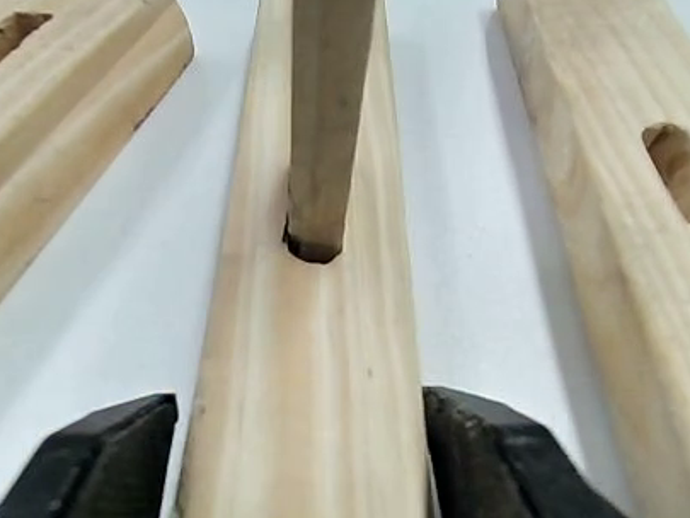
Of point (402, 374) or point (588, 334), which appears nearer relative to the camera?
point (402, 374)

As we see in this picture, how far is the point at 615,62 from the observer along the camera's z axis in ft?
0.506

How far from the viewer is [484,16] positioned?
212 millimetres

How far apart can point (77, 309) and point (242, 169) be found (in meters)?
0.053

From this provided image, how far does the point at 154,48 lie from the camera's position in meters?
0.171

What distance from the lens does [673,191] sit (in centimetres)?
13.3

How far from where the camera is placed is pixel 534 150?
163 mm

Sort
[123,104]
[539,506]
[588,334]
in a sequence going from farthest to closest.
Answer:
1. [123,104]
2. [588,334]
3. [539,506]

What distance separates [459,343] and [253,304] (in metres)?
0.051

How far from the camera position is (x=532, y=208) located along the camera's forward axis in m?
0.148

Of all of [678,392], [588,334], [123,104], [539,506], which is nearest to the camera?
[539,506]

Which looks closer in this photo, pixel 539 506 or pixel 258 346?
pixel 539 506

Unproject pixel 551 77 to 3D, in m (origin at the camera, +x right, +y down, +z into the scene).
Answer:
(0.055, -0.047, 0.154)

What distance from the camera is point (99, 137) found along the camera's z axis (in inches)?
5.94

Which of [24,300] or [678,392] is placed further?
[24,300]

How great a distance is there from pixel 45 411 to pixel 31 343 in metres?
0.020

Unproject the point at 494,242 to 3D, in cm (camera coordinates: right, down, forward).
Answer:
(3.9, -0.4, 14.0)

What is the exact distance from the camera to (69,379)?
0.110 meters

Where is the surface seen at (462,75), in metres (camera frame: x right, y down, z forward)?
(0.039, -0.059, 0.189)

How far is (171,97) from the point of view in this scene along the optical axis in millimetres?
180

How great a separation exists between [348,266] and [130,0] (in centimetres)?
11.6
